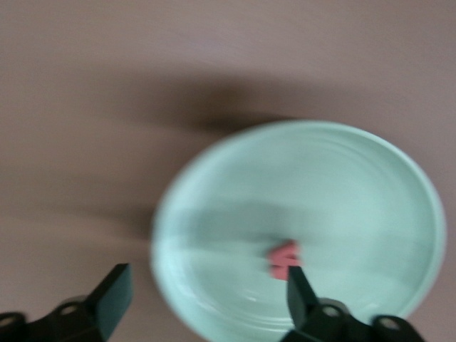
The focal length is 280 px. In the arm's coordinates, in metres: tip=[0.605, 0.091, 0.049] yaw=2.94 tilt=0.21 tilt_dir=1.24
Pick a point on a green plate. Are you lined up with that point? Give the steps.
Green plate: pixel (342, 178)
Where the gripper would land: (216, 231)
Offset right in the image ≈ 0.089 m
Offset up in the image ≈ 0.043 m
Image right, in the arm's axes = (cos(yaw), sin(yaw)) = (cos(2.94), sin(2.94)) = (-0.980, 0.200)
Image up, in the arm's axes = (-sin(yaw), cos(yaw)) = (-0.200, -0.980)
Move = offset right · image right + offset up · image up = 0.089 · (-0.980, 0.200) + 0.043 · (-0.200, -0.980) = (-0.096, -0.024) m
Target = tip + move = (0.605, 0.091) + (-0.096, -0.024) = (0.509, 0.067) m
Distance to move = √((-0.096)² + (-0.024)²) = 0.099 m
Lined up (within 0.02 m)? 0.099 ≥ 0.02, so no
